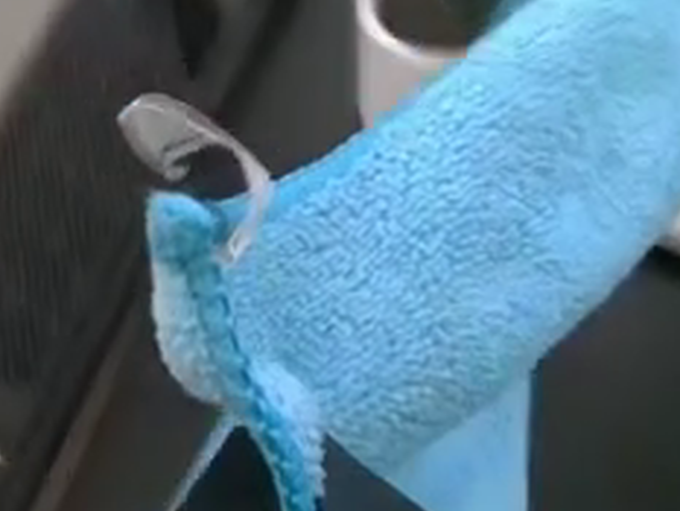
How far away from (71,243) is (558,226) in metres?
0.743

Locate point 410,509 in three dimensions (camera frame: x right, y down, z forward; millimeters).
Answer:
(6, 22, 83)

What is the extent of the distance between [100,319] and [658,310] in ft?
0.833

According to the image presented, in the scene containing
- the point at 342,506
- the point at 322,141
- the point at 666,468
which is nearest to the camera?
the point at 342,506

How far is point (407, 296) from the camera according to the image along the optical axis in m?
0.122

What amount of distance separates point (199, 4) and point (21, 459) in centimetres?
32.4

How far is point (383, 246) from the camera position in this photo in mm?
121

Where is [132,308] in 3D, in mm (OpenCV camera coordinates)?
(-101, 25, 449)

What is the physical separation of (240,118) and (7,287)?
37.3 centimetres

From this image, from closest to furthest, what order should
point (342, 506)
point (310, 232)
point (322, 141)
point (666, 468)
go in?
point (342, 506), point (310, 232), point (666, 468), point (322, 141)

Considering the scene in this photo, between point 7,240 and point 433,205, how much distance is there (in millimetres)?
776

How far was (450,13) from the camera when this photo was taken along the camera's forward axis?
47.2 centimetres

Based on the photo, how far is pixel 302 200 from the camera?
117mm

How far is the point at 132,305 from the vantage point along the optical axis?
1.475 feet

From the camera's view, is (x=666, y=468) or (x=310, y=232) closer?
(x=310, y=232)

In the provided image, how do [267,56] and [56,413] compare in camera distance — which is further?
[267,56]

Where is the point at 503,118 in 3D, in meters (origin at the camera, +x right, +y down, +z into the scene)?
(0.021, -0.018, 0.130)

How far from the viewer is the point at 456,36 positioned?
47.2 centimetres

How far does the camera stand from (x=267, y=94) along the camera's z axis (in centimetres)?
54.4

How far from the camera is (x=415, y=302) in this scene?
0.122 meters

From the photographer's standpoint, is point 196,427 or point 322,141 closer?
point 196,427

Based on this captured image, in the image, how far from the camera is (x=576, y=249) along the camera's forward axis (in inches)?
5.36
